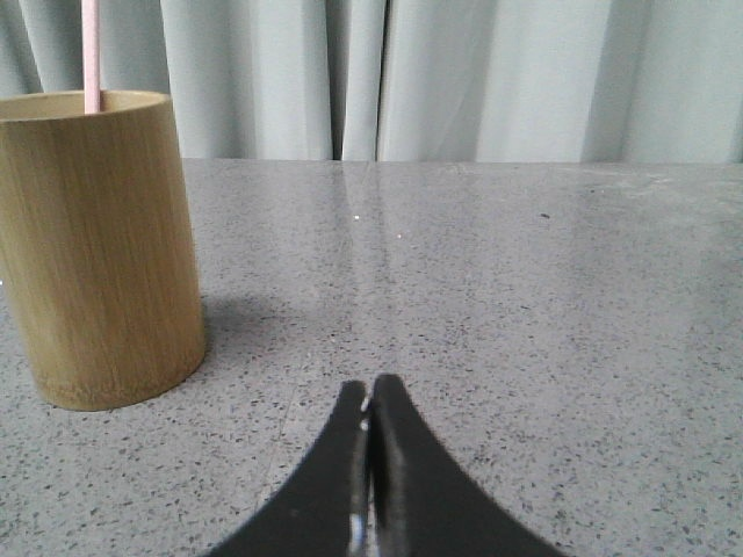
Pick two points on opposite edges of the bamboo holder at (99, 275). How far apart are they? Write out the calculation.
Actual size ≈ 14.9 cm
Edges: (75, 91), (115, 407)
Size in pixels = sqrt((115 - 75)^2 + (407 - 91)^2) = 319 px
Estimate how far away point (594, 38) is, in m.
0.593
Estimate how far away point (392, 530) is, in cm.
6.6
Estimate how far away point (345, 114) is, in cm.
65.8
